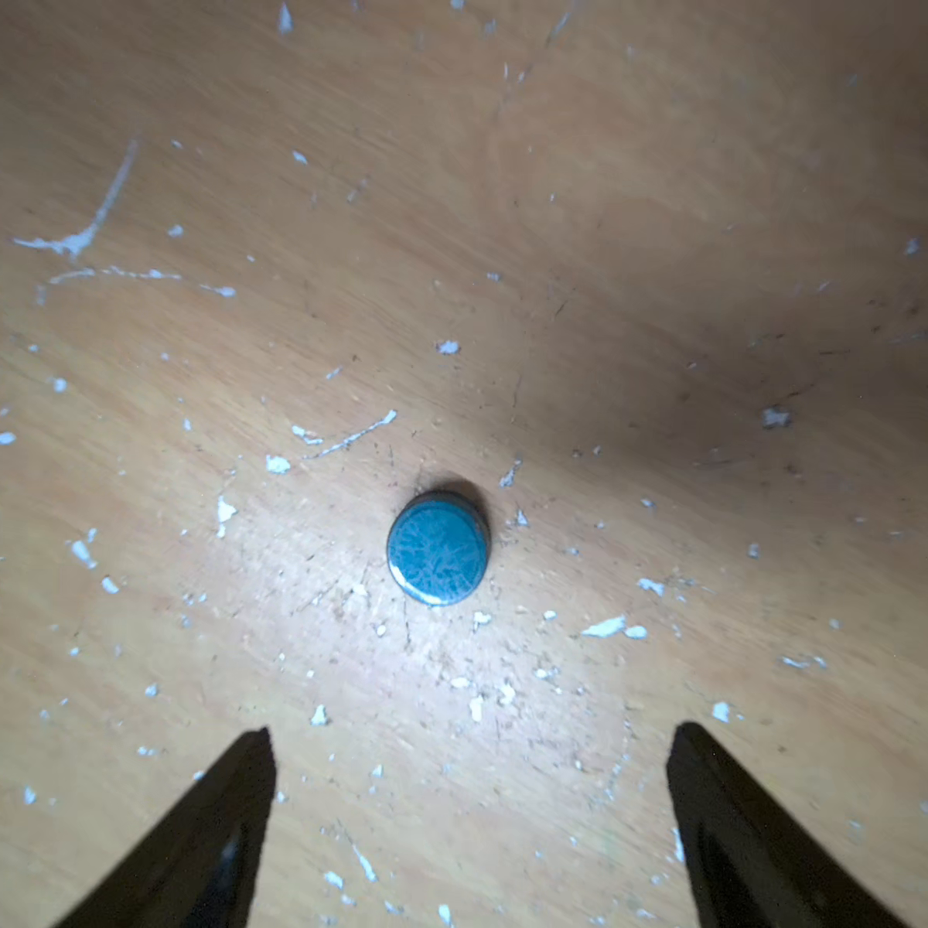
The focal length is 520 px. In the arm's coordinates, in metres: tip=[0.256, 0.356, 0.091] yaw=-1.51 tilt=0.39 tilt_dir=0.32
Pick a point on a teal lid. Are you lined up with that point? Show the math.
Teal lid: pixel (438, 550)
Going straight down, the gripper lands at: (486, 598)
Error right in the image ≈ -0.015 m
Error up in the image ≈ 0.019 m
Image right, in the arm's axes = (cos(yaw), sin(yaw)) = (cos(-1.51), sin(-1.51)) = (0.061, -0.998)
Image up, in the arm's axes = (-sin(yaw), cos(yaw)) = (0.998, 0.061)
Move = error right × image right + error up × image up = -0.015 × (0.061, -0.998) + 0.019 × (0.998, 0.061) = (0.018, 0.016) m
New position = tip + move = (0.256, 0.356) + (0.018, 0.016) = (0.274, 0.372) m
Distance to move = √(0.018² + 0.016²) = 0.024 m
Lined up (within 0.02 m)? 0.024 ≥ 0.02, so no
